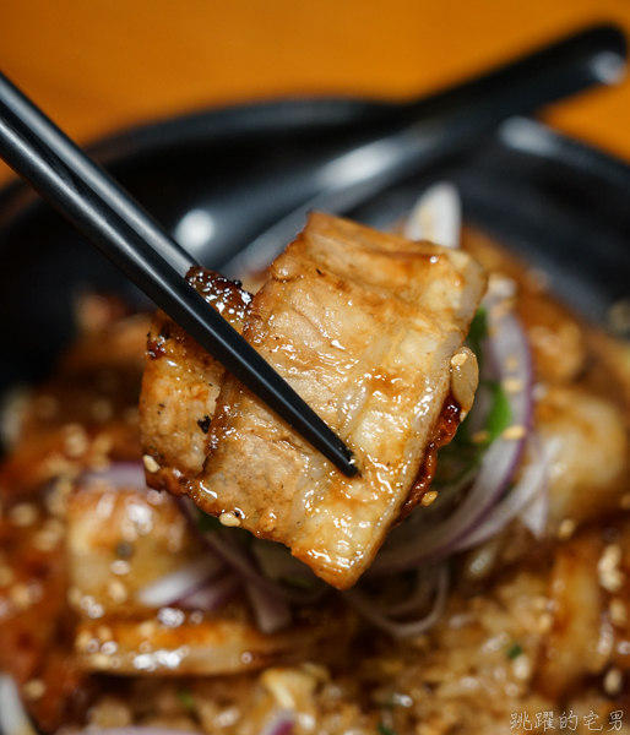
Depth reading at the grilled pork belly slice at <351, 379>, in inches?
~5.0 inches
Could you tell me the width of the spoon handle, in inches?
~0.6 inches
I'd like to know which is nearer the camera: the spoon handle or the sliced red onion at <493, 462>.
The sliced red onion
How wide is the sliced red onion at <493, 462>, so I know how far to open the claw, in inches?
~0.2 inches
